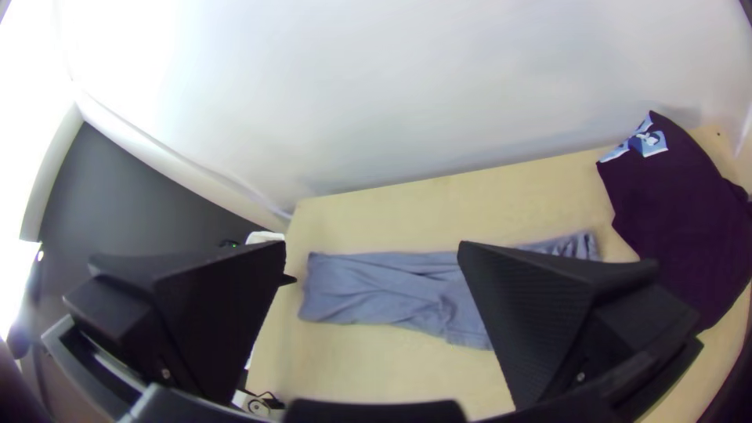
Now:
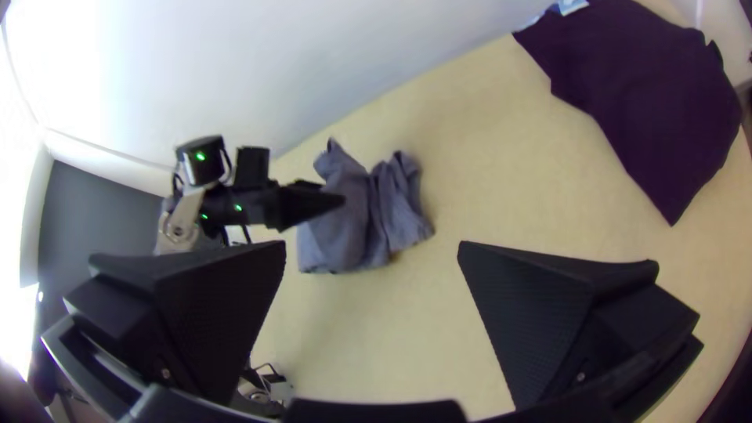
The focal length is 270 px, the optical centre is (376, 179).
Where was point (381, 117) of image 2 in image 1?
[444, 197]
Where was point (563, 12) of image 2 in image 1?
[645, 153]
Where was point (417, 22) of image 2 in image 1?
[501, 110]
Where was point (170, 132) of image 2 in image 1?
[214, 140]
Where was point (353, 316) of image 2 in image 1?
[377, 376]
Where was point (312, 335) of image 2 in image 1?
[327, 379]
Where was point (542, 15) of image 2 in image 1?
[625, 150]
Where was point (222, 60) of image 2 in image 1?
[290, 93]
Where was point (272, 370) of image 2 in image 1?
[271, 396]
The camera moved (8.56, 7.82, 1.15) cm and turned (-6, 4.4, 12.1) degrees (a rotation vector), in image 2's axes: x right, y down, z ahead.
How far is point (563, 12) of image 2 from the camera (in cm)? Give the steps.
In image 1: (645, 153)
Lens distortion: too large to triangulate
Estimated depth: about 22.8 cm
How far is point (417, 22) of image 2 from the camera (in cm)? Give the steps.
In image 1: (501, 110)
Lens distortion: too large to triangulate
Estimated depth: about 44.4 cm
